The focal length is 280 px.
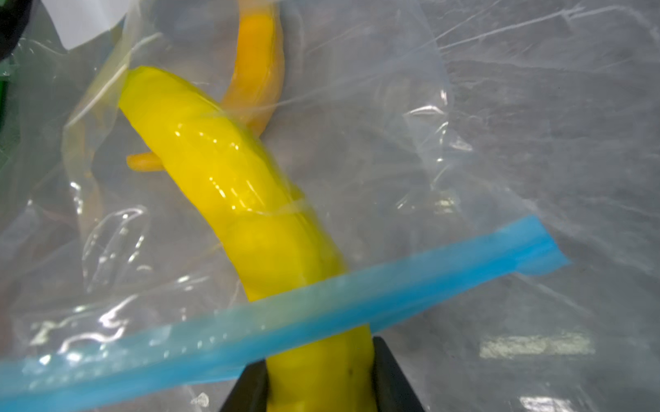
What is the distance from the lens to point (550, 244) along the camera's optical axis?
0.135 meters

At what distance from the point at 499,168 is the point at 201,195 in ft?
0.469

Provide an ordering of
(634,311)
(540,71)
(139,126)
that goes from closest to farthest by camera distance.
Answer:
(139,126)
(634,311)
(540,71)

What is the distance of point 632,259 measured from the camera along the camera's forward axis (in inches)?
4.93

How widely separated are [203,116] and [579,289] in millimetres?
173

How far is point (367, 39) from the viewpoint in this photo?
177 mm

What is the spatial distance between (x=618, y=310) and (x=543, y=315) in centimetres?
2.8

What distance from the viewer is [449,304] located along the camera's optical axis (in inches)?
5.69

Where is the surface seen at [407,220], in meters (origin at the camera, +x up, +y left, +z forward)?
(-0.007, -0.043, 0.156)

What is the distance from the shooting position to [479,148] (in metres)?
0.150

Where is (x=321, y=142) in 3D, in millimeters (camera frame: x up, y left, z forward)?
(39, 6, 177)

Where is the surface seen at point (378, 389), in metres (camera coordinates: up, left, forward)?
(-0.048, -0.013, 0.079)

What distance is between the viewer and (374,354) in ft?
0.270

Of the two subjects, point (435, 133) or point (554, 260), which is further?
point (435, 133)

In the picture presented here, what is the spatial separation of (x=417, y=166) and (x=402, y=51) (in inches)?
2.74

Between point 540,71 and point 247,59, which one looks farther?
point 247,59

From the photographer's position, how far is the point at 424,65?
0.164 metres

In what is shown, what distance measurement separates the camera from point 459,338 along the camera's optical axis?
0.141m

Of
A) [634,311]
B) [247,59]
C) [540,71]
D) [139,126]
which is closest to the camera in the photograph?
[139,126]

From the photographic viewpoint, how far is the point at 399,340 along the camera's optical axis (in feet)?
0.490

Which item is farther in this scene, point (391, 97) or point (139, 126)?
point (391, 97)

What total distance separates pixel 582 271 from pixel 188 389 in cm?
23.3

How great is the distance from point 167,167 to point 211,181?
0.068 feet
